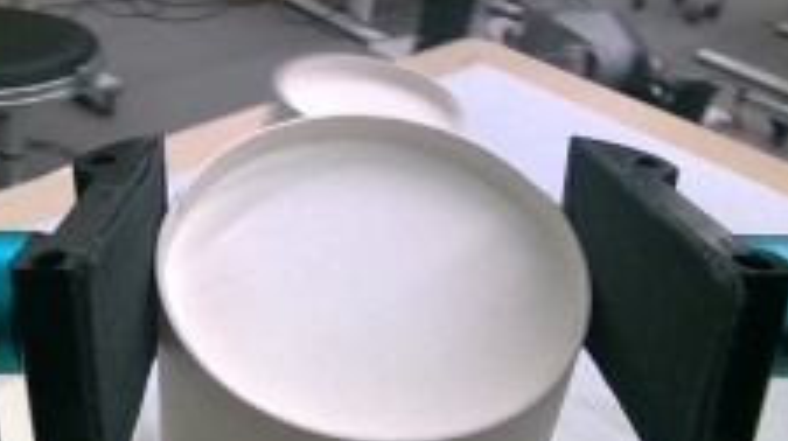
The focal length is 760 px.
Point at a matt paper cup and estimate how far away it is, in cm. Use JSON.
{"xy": [372, 264], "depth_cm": 9.1}
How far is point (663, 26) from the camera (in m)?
3.093
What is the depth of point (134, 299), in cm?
8.6
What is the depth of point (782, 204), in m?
0.610
